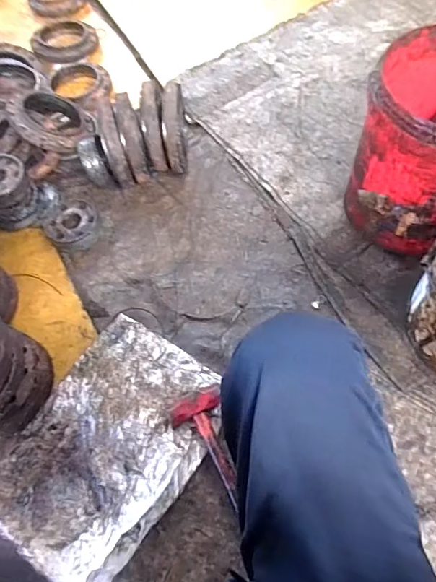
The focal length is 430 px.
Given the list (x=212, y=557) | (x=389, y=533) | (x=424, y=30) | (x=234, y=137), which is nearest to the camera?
(x=389, y=533)

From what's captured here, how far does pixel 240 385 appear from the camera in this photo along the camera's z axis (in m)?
0.380

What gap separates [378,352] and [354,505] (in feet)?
1.773

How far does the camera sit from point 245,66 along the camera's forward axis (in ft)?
4.003

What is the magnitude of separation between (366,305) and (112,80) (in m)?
0.920

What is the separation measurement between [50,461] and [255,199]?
702mm

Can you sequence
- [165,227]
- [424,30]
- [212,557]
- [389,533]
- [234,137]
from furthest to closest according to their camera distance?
[234,137], [165,227], [424,30], [212,557], [389,533]

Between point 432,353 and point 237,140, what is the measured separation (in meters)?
0.685

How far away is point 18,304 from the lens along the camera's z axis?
2.985ft

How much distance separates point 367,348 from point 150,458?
0.456m

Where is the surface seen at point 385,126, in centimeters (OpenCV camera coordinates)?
(28.4, -28.1, 72.5)

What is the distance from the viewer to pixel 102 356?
82.6cm

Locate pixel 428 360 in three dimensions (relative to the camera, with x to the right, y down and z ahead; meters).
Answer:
(0.404, 0.134, 0.819)

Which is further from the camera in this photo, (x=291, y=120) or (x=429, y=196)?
(x=291, y=120)

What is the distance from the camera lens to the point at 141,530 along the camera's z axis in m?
0.681

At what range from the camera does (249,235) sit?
977mm

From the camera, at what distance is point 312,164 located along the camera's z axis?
105.9 centimetres

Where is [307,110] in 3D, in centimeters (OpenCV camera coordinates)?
(23.9, -47.9, 113.3)

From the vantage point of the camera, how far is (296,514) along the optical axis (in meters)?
0.338

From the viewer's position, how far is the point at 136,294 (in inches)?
36.22

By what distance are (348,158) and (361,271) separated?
312mm

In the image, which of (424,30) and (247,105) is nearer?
(424,30)

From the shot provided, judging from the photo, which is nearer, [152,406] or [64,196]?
[152,406]
